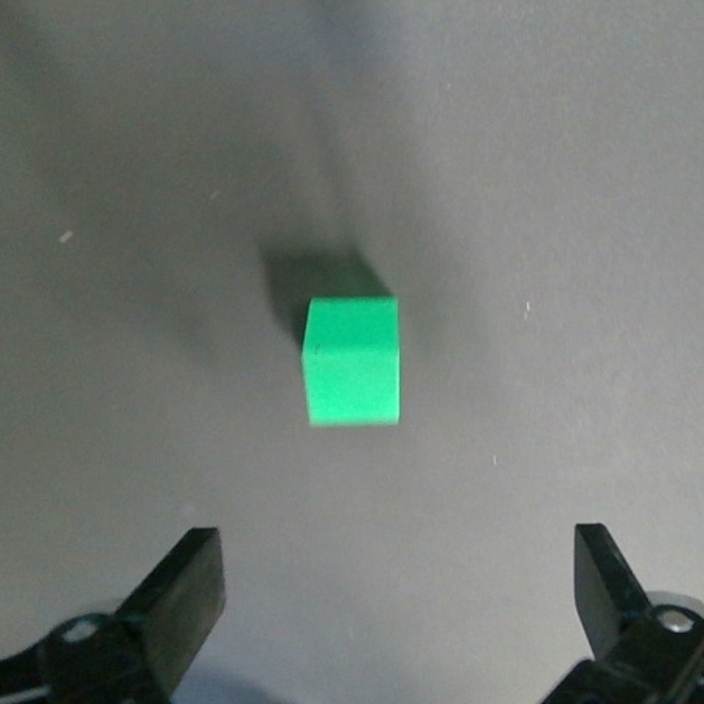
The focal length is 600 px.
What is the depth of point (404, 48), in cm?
19.0
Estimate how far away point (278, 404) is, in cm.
27.4
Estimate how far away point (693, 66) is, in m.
0.201
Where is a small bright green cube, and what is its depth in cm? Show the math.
Position in the image: (352, 331)
Edges: (350, 299), (350, 425)
Size in the image = 425 - 299 = 126 px
Actual size ≈ 5.0 cm
Depth = focal length * actual size / size in the image = 600 * 5.0 / 126 = 23.8 cm
